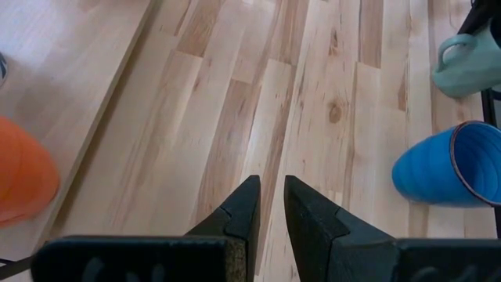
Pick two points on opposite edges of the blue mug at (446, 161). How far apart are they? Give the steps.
Physical size ≈ 8.1 cm
Endpoints: (446, 130), (446, 205)
Size in the image = 205 - 130 = 75 px
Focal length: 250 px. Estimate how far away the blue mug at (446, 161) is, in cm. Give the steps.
Distance from the camera = focal length · physical size / size in the image = 250 · 8.1 / 75 = 27.0 cm
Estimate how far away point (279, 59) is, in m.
0.37
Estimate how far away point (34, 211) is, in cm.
21.0
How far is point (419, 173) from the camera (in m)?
0.28
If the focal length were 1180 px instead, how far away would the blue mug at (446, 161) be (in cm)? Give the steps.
Distance from the camera = focal length · physical size / size in the image = 1180 · 8.1 / 75 = 127.4 cm
